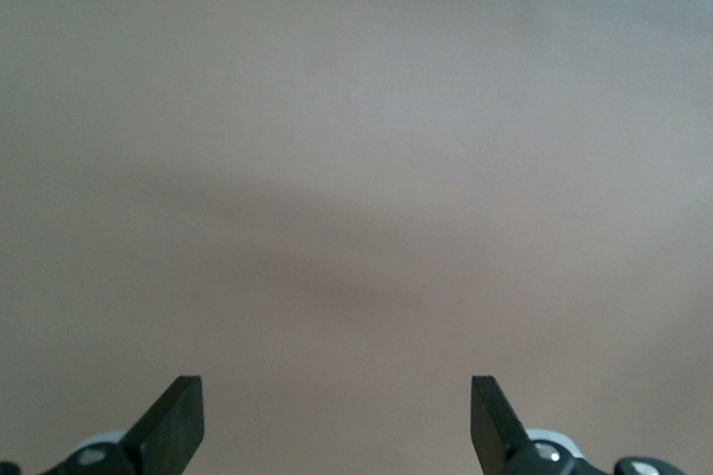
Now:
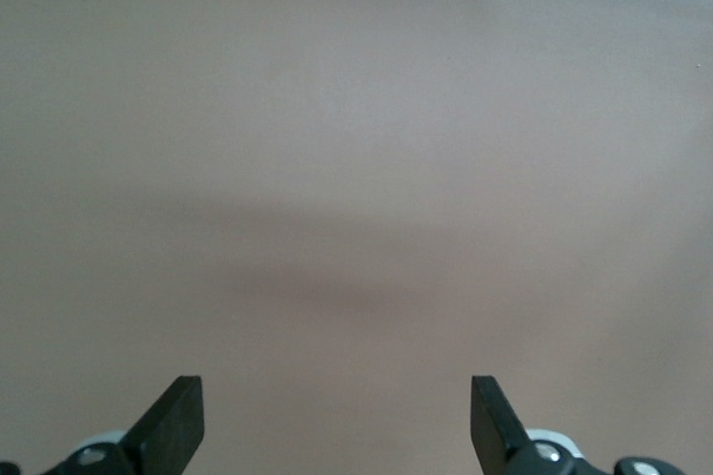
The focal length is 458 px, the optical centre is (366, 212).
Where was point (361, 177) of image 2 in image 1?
[390, 184]
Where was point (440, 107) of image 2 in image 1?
[479, 119]
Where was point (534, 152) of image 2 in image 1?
[570, 174]
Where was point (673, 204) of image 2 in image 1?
[707, 240]
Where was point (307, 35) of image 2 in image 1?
[349, 32]
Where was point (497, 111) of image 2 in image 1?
[538, 128]
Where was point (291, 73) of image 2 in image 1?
[329, 70]
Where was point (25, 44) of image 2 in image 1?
[56, 14]
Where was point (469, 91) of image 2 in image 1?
[511, 105]
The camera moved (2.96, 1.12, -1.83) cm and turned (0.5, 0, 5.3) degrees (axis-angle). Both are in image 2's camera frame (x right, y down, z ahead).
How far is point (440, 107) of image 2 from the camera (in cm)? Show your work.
Same point in image 1: (479, 119)
Lens distortion: small
Without the rotation = (479, 119) rotated by (-0.5, 0, -5.3) degrees = (470, 113)
Shift in x = 470 - 440 = 30 px
Pixels from centre = 470 - 366 = 104 px
Depth = (focal length * move right - pixels from centre * move ahead) / shift = (458 * 2.96 - 104 * (-1.83)) / 30 = (1355.68 - (-190.32)) / 30 = 1546 / 30 = 51.5 cm
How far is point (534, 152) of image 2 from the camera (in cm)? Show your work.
Same point in image 1: (570, 174)
Lens distortion: small
Without the rotation = (570, 174) rotated by (-0.5, 0, -5.3) degrees = (566, 159)
Shift in x = 566 - 534 = 32 px
Pixels from centre = 566 - 366 = 200 px
Depth = (focal length * move right - pixels from centre * move ahead) / shift = (458 * 2.96 - 200 * (-1.83)) / 32 = (1355.68 - (-366)) / 32 = 1721.68 / 32 = 53.8 cm
